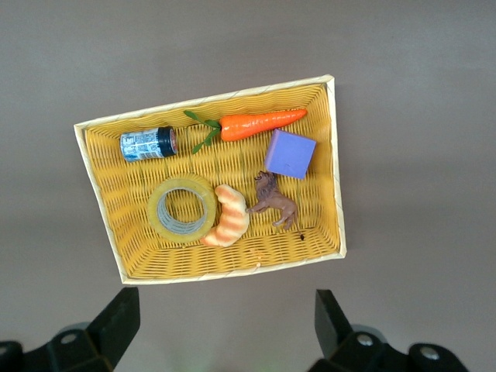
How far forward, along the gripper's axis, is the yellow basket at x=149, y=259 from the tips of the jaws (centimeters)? Looks like 38.0 cm.
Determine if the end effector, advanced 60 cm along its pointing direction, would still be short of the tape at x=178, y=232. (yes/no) No
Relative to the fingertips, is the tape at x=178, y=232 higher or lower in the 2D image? The tape at x=178, y=232 is higher in the 2D image.
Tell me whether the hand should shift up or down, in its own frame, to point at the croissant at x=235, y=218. To aim directly at the croissant at x=235, y=218, the end effector must shift, in its own frame, down.
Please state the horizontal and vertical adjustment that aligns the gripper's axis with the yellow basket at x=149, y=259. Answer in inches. To line the gripper up with the yellow basket at x=149, y=259 in its own frame, it should move 6.8 in left and 4.6 in down.
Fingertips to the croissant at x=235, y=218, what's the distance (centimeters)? Estimated at 34.4 cm.
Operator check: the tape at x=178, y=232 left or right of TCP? Left!
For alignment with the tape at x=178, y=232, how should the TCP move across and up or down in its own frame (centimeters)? Aligning the claw with the tape at x=178, y=232 in the tool frame takes 10.6 cm left and 5.5 cm down.
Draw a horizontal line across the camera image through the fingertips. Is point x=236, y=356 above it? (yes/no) No.
